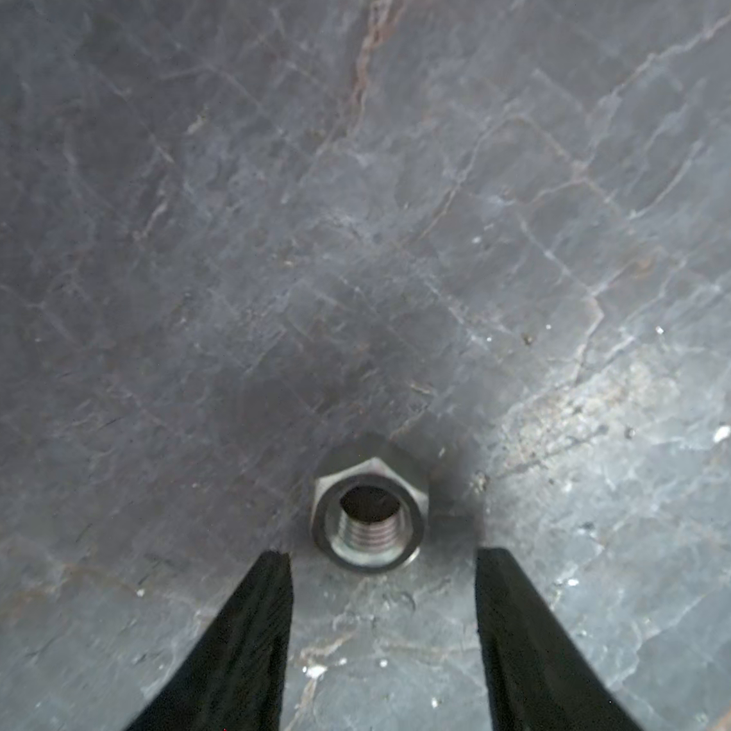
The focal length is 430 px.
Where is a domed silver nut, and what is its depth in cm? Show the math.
Pixel: (372, 486)
Opposite edges: (363, 572), (378, 435)
Size in the image = √((378 - 363)² + (572 - 435)²) = 138 px
True size ≈ 3.0 cm
Depth = focal length × true size / size in the image = 430 × 3.0 / 138 = 9.3 cm
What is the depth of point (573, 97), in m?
0.081
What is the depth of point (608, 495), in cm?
9.7
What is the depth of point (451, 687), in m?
0.109
